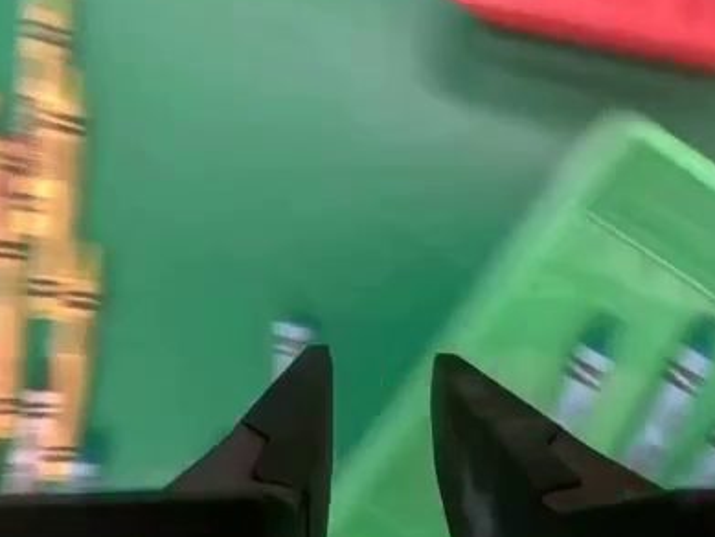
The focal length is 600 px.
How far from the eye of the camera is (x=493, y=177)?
0.195 m

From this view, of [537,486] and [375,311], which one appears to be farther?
[375,311]

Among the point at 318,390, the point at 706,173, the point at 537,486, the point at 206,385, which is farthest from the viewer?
the point at 206,385

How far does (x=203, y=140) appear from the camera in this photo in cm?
20.9

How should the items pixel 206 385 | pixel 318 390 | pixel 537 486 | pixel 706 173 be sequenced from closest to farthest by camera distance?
pixel 537 486 → pixel 318 390 → pixel 706 173 → pixel 206 385

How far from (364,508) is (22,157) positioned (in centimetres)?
17.8

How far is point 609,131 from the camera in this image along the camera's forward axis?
0.621 feet

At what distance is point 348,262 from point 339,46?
72mm

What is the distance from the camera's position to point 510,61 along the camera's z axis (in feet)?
0.633

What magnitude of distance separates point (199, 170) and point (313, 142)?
0.042 meters

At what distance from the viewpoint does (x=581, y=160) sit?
0.191m

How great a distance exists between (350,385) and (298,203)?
0.212ft

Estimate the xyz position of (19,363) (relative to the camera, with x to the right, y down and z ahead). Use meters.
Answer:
(-0.131, 0.037, 0.223)

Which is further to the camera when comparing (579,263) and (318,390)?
(579,263)

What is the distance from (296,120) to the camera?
20.4cm

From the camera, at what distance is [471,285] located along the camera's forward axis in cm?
19.8

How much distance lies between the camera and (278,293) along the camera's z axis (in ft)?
0.683

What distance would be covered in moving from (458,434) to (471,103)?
133mm

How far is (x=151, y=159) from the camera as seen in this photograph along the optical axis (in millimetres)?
213

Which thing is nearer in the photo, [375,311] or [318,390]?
[318,390]

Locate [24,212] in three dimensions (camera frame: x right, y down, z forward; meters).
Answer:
(-0.124, -0.021, 0.217)

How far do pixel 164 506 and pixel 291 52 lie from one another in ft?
0.622

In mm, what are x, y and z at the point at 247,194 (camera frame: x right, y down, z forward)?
(-39, -26, 208)
